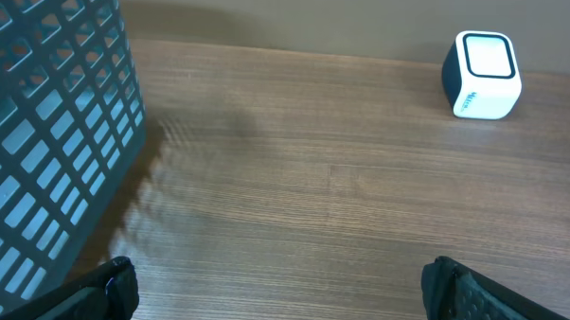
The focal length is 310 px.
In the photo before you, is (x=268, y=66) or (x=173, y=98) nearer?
(x=173, y=98)

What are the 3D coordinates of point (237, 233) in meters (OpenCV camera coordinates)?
(-0.056, 0.086, 0.357)

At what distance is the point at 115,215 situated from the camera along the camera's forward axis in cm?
36.8

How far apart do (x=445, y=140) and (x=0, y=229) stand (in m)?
0.515

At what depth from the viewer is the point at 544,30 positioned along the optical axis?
0.530m

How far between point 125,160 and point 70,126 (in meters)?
0.118

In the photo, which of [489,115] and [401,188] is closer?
[401,188]

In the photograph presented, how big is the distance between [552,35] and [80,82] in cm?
71.9

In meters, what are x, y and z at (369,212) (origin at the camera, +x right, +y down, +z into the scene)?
(0.105, 0.065, 0.379)

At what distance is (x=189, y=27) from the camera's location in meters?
0.597

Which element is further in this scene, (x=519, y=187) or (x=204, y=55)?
(x=204, y=55)

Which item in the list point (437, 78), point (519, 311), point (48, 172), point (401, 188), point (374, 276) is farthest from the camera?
point (437, 78)

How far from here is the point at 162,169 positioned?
41.5 cm

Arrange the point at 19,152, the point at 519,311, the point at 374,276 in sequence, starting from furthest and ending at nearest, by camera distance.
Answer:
the point at 374,276
the point at 19,152
the point at 519,311

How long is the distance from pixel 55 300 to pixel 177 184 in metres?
0.347

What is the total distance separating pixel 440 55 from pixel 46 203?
25.25 inches

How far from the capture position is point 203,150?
1.440 ft

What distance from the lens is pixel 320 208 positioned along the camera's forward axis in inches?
14.98

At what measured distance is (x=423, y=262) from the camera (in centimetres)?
33.9

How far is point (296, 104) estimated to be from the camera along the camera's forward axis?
505 mm

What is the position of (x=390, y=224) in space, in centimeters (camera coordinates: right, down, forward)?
(12.7, 7.8, 36.8)

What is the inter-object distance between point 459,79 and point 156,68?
513mm

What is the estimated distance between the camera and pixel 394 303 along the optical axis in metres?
0.311
